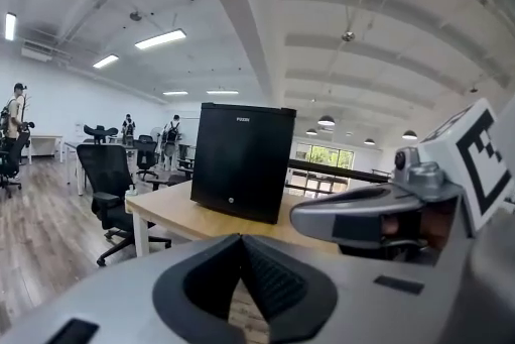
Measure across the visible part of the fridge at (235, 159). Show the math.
Physical size ≈ 40.7 cm
Edges: (196, 154), (288, 167)
Apparent size = √((288 − 196)² + (167 − 154)²) = 93 px
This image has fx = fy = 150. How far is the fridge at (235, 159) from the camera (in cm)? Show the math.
Distance from the camera = focal length × physical size / apparent size = 150 × 40.7 / 93 = 65.6 cm
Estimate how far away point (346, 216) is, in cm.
8.5
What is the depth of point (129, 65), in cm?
428.0
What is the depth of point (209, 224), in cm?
56.2
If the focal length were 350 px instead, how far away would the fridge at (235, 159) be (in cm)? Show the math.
Distance from the camera = focal length × physical size / apparent size = 350 × 40.7 / 93 = 153.2 cm
